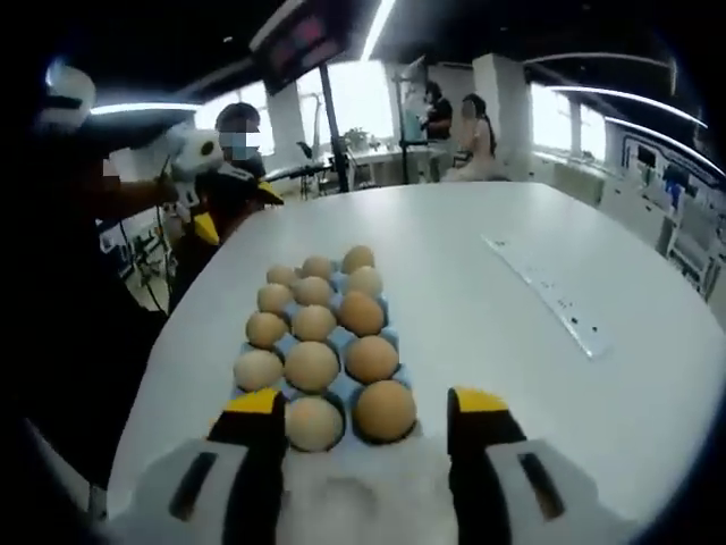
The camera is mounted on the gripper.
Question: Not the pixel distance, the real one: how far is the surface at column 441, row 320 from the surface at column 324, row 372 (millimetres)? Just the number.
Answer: 144

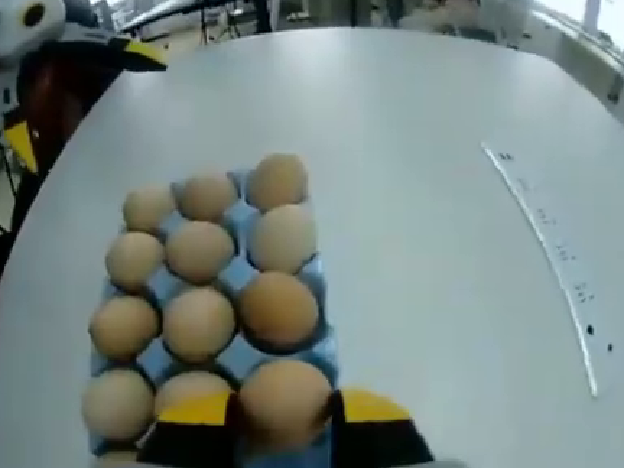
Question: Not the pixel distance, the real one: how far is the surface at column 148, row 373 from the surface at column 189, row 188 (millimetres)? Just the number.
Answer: 124

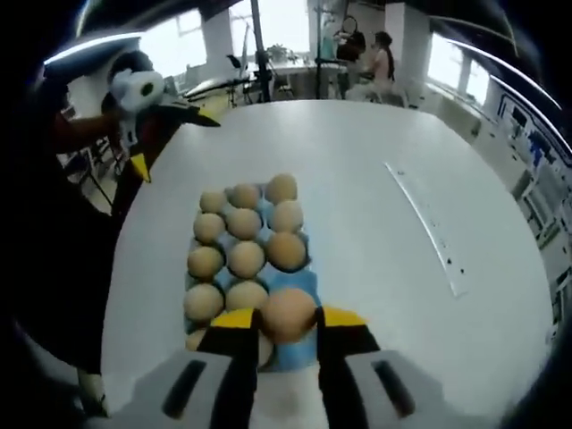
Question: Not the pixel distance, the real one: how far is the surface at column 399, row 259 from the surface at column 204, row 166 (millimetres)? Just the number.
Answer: 409

